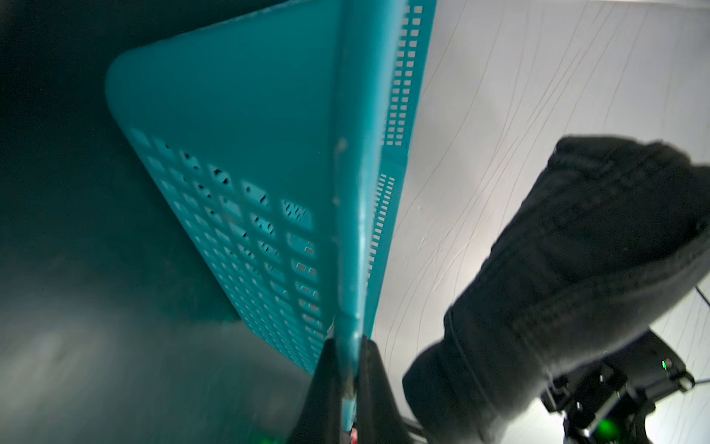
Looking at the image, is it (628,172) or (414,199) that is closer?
(628,172)

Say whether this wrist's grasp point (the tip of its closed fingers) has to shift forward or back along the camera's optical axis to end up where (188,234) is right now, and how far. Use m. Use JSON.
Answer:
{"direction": "forward", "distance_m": 0.043}

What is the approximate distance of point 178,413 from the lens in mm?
154

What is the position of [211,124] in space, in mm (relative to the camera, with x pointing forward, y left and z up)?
(80, 46, 28)

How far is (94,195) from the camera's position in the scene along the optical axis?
0.307 feet

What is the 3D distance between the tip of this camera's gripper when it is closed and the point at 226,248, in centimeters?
8.4

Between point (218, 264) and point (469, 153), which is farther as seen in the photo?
point (469, 153)

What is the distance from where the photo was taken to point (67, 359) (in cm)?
9.4

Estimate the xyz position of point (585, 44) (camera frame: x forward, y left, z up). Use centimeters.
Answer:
(40.3, -37.9, 26.3)

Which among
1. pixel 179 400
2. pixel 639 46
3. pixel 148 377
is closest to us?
pixel 148 377

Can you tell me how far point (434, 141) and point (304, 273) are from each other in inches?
17.72

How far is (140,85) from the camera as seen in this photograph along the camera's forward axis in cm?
8.8

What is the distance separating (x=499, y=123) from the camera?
0.468 m

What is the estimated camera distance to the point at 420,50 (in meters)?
0.266

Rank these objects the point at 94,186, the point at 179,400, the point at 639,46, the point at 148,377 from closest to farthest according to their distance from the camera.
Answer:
the point at 94,186
the point at 148,377
the point at 179,400
the point at 639,46

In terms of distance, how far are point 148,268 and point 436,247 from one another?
0.524m

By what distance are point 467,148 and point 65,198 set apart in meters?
0.533

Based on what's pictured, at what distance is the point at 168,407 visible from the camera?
0.145 meters

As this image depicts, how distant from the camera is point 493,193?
0.516 metres

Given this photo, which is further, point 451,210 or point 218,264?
point 451,210

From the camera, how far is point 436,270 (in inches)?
22.60

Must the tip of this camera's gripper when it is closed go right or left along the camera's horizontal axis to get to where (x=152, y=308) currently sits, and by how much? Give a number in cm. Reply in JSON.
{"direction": "left", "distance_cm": 10.2}

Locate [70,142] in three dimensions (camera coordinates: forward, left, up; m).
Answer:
(0.084, 0.097, 0.024)

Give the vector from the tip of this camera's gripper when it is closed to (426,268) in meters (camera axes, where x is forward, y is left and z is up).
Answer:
(0.480, -0.169, -0.060)

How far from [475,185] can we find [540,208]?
0.348 metres

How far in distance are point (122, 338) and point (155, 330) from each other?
0.053 ft

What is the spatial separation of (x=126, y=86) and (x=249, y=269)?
88 mm
